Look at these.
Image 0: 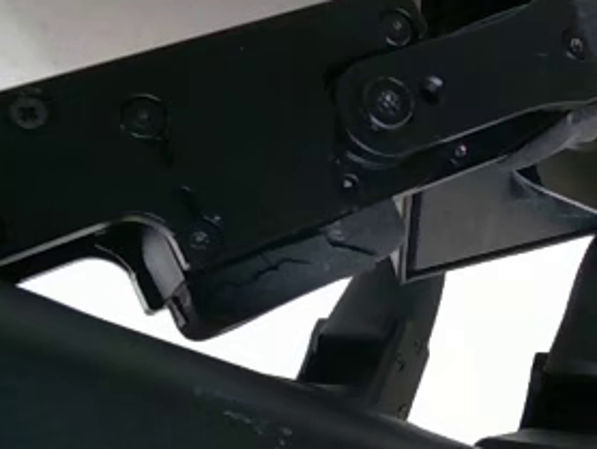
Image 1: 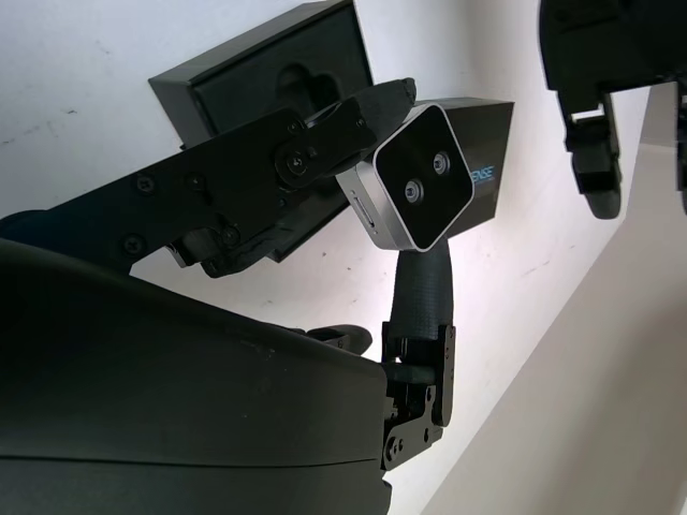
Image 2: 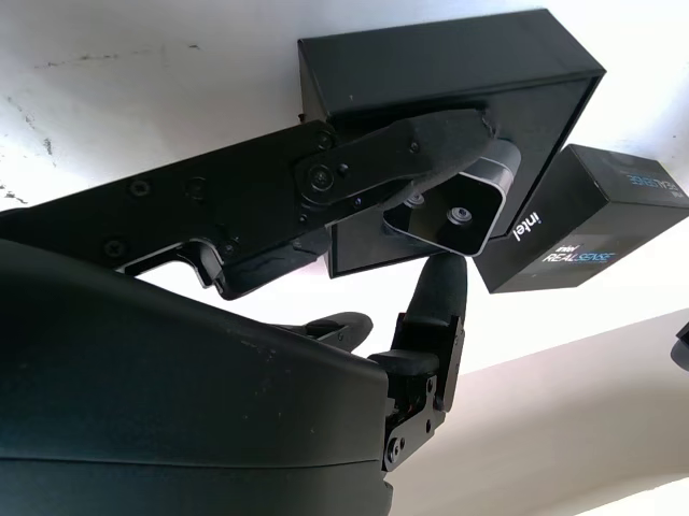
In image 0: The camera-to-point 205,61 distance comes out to 85 mm.
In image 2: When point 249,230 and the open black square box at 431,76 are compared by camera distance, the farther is the open black square box at 431,76.
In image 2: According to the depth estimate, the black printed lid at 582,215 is 210 mm from the camera.
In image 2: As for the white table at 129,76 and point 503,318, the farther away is point 503,318.
